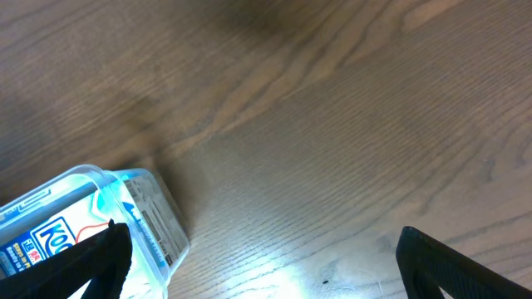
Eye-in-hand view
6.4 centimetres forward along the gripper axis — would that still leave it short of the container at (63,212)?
Yep
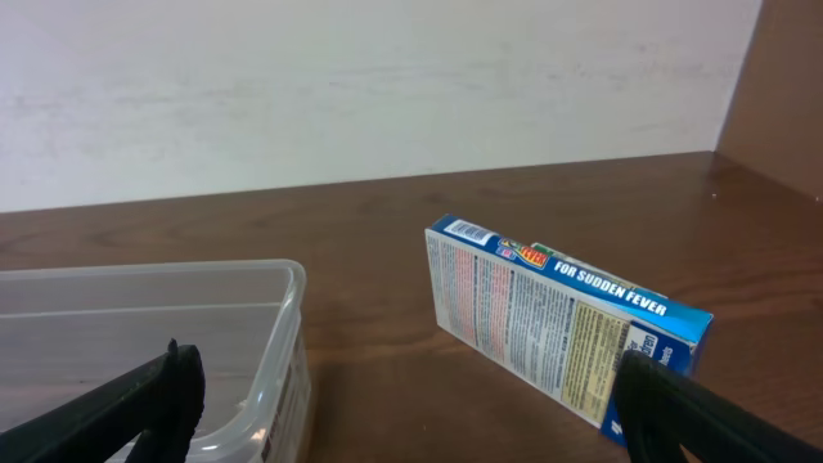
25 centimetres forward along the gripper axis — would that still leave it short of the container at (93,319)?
Nope
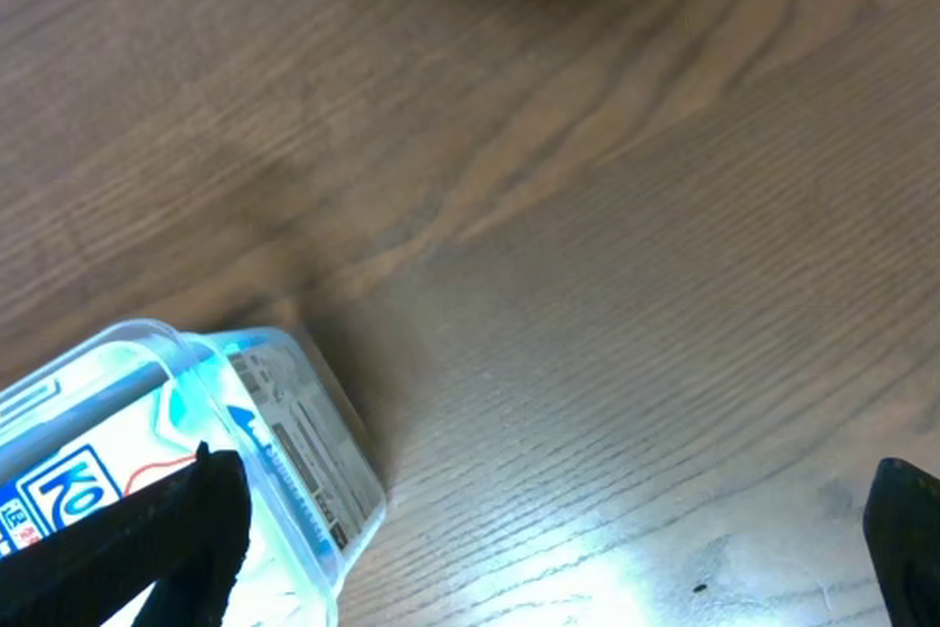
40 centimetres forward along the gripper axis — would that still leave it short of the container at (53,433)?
Nope
